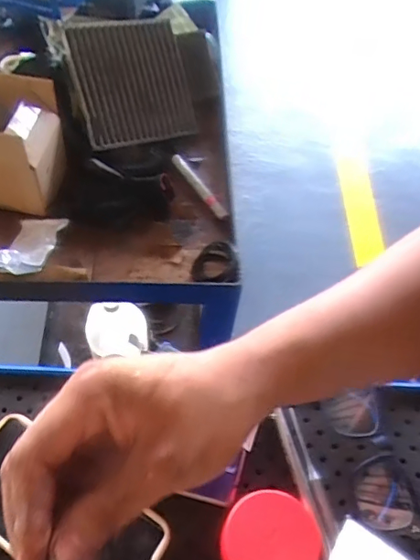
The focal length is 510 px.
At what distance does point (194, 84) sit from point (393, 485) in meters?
0.67

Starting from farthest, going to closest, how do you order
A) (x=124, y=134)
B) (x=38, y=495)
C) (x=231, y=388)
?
(x=124, y=134) > (x=231, y=388) > (x=38, y=495)

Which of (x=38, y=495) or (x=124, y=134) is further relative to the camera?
(x=124, y=134)

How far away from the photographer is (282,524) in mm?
360

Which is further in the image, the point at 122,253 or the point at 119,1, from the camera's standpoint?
the point at 119,1

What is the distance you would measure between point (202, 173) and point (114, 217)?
0.17 metres

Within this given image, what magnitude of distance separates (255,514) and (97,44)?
68.0cm

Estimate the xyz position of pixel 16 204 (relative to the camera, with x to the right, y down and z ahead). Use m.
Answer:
(-0.283, -0.111, 0.735)

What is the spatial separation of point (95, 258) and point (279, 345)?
19.17 inches

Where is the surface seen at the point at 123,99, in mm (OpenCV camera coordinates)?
(-132, -276, 779)

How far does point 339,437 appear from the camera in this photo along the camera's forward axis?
1.438ft

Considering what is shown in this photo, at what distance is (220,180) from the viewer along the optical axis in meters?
0.84

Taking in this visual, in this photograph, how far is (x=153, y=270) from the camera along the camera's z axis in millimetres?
716

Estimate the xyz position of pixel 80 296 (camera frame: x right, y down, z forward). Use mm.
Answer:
(-178, 23, 694)

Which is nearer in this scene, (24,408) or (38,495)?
(38,495)

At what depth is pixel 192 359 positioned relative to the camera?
0.867ft

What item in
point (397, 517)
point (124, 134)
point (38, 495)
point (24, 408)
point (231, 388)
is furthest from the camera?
point (124, 134)

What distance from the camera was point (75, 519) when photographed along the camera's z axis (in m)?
0.22

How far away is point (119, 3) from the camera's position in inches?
32.51

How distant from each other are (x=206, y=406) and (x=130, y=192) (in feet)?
1.85

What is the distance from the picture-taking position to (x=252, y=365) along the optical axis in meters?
0.27

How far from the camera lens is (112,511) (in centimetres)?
22.0
